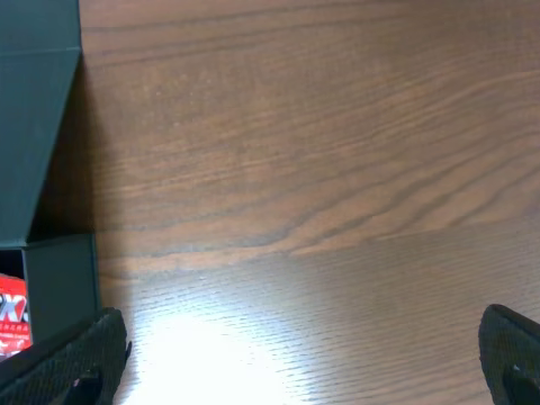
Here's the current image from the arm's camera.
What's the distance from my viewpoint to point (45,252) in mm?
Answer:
About 279 mm.
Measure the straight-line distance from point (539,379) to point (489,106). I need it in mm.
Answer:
About 301 mm, straight-line.
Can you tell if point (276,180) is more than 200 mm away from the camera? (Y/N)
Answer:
Y
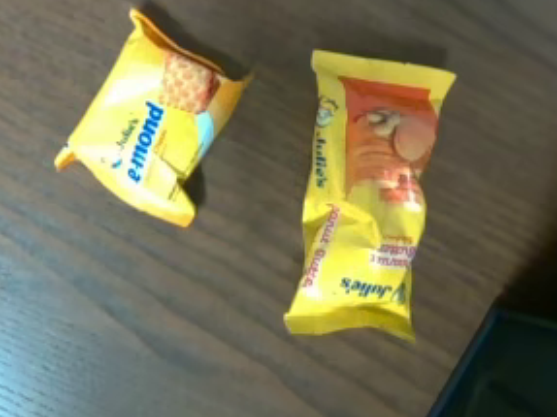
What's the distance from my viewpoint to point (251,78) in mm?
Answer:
About 288 mm.
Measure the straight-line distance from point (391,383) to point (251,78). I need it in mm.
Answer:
About 154 mm, straight-line.
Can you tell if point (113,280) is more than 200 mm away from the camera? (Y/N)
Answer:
Y
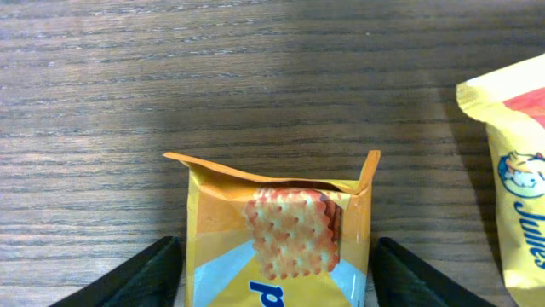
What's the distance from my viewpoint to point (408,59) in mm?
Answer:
About 96 mm.
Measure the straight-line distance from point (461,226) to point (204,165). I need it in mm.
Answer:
About 91 mm, straight-line.
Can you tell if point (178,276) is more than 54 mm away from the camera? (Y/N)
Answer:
Y
